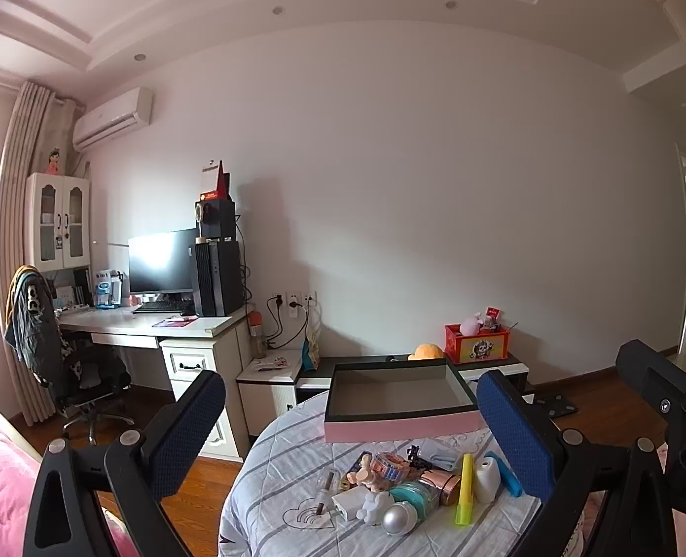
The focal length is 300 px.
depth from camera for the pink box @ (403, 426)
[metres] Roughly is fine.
0.5 m.
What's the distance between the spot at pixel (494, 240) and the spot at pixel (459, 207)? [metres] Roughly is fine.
It comes to 0.3 m.
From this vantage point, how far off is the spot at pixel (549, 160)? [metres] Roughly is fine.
It's roughly 1.6 m from the lens.
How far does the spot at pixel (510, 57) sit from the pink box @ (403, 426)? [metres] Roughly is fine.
Looks like 2.4 m.
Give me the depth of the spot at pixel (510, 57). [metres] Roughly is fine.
I'd say 1.5 m.
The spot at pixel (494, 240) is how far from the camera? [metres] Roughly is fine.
Roughly 1.6 m from the viewpoint.
